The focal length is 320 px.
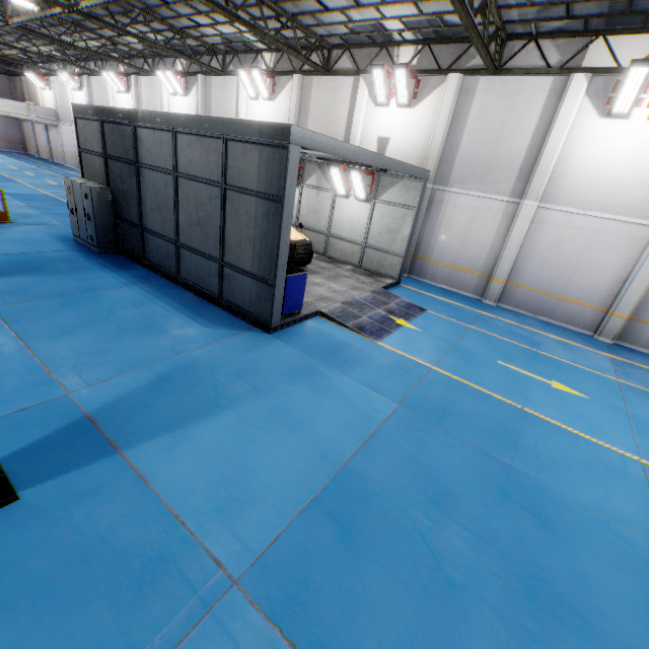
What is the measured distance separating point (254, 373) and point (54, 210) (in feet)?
54.6

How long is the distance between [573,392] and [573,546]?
4816mm

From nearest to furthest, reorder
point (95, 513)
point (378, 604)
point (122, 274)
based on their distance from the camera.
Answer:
point (378, 604), point (95, 513), point (122, 274)

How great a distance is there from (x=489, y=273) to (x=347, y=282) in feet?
20.2

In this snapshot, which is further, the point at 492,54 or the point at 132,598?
the point at 492,54

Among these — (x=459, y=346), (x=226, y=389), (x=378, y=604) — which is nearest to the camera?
(x=378, y=604)

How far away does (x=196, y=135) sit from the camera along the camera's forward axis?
7891mm

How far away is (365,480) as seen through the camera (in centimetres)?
460

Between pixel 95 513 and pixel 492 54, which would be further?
pixel 492 54

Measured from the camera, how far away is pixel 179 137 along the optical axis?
8.26 metres

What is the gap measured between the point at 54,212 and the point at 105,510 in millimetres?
17651

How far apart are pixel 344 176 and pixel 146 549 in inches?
528

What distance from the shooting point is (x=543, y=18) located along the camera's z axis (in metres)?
10.0

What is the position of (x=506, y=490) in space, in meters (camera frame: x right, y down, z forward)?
(2.72, 2.48, 4.85)

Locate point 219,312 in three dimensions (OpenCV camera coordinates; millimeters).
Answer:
(-2812, -312, 8695)

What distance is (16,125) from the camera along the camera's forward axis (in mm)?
39281

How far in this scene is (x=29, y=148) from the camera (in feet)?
132

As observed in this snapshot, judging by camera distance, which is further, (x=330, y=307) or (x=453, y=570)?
(x=330, y=307)

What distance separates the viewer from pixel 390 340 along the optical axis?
8906 millimetres

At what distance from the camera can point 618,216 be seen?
10.9 metres

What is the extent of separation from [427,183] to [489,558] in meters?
12.1

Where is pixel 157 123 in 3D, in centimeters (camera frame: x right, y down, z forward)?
(-440, -531, 855)

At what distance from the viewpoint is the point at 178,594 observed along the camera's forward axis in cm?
307
